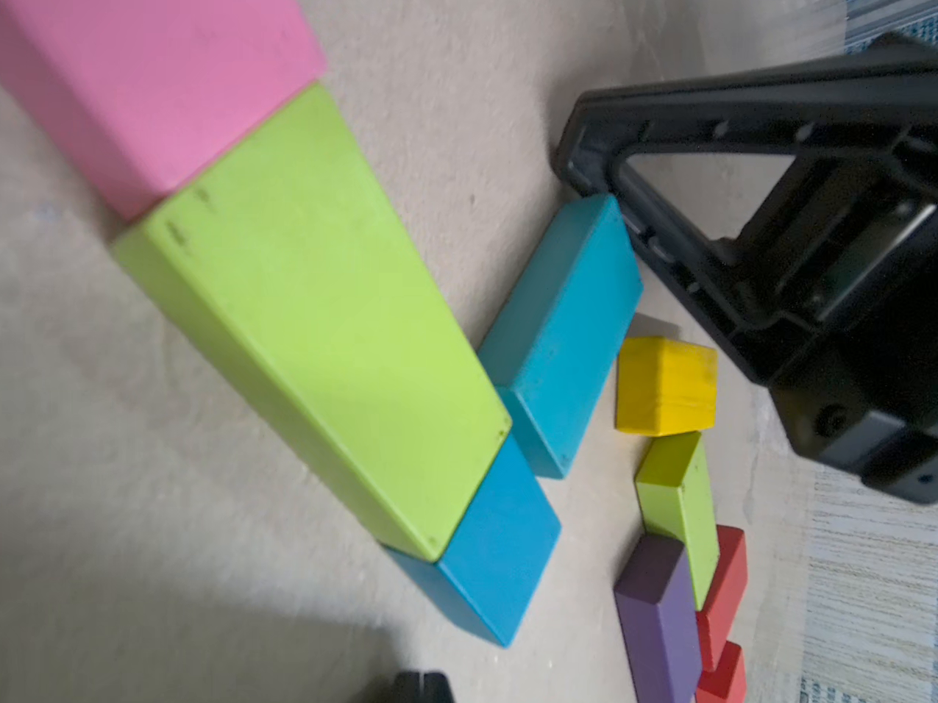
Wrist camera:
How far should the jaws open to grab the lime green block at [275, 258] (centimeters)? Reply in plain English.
For the lime green block at [275, 258], the width is 3.1 cm.
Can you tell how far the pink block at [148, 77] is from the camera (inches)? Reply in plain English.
The range from the camera to the pink block at [148, 77] is 1.8 in.
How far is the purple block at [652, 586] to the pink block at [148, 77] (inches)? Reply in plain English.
Measured in 3D, the distance from the purple block at [652, 586] to the pink block at [148, 77] is 6.6 in.
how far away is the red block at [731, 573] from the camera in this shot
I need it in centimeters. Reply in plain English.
The depth of the red block at [731, 573] is 21.4 cm.
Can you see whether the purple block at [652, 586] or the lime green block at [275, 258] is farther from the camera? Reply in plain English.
When the purple block at [652, 586] and the lime green block at [275, 258] are compared by camera distance, the farther is the purple block.
